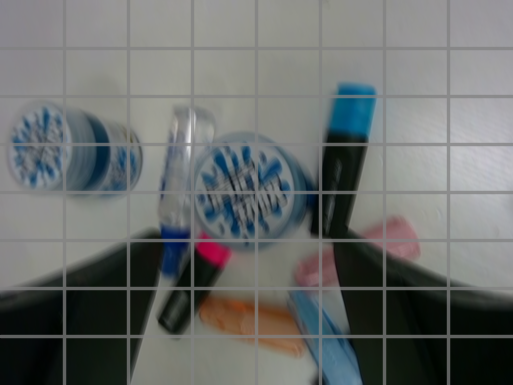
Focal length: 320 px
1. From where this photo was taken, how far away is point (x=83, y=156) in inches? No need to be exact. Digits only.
8
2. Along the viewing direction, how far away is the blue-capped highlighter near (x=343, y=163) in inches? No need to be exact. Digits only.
8
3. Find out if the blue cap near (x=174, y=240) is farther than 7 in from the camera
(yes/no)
Yes.
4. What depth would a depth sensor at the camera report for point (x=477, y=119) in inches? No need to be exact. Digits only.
8
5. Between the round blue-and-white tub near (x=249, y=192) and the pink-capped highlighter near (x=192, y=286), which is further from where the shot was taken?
pink-capped highlighter
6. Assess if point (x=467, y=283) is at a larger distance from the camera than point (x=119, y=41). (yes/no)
No.
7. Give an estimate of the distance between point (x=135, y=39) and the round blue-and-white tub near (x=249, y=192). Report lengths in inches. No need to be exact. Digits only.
8
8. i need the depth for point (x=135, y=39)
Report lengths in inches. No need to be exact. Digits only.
11
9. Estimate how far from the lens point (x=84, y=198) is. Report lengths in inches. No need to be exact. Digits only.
11
